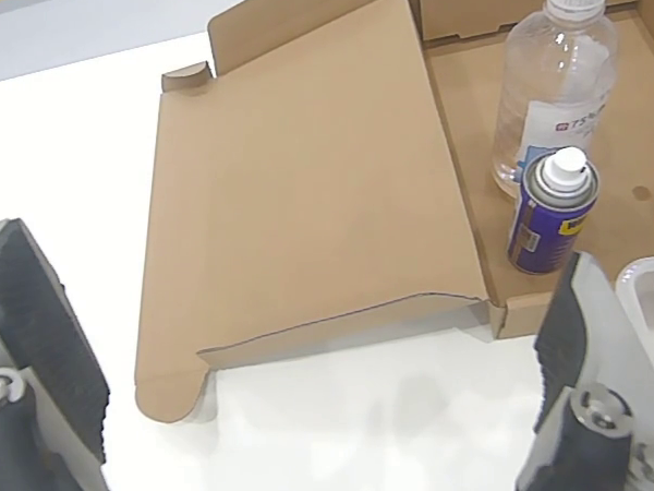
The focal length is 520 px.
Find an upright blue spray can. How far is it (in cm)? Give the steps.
Location: (552, 212)
Edges: (517, 205), (586, 217)
Apparent size = √((586 - 517)² + (217 - 205)²) = 70 px
True size ≈ 4.0 cm
Distance = focal length × true size / apparent size = 520 × 4.0 / 70 = 29.7 cm
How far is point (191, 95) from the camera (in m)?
0.542
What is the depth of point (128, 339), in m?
0.425
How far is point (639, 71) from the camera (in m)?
0.445
